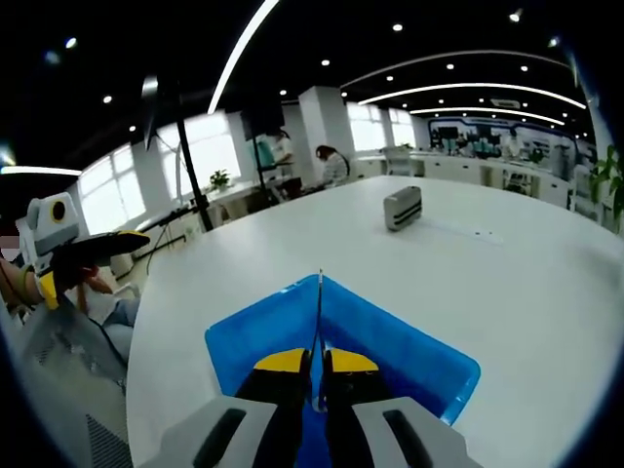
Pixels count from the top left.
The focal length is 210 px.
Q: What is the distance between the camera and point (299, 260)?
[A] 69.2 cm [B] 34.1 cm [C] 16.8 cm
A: B
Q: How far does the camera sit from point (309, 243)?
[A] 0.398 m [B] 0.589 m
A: A
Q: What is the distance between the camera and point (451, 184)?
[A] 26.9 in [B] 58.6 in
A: A
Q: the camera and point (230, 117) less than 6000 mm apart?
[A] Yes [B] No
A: A
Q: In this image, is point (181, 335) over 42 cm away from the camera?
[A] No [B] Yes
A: A
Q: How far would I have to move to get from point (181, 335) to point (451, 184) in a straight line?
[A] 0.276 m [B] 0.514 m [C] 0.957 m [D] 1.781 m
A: C
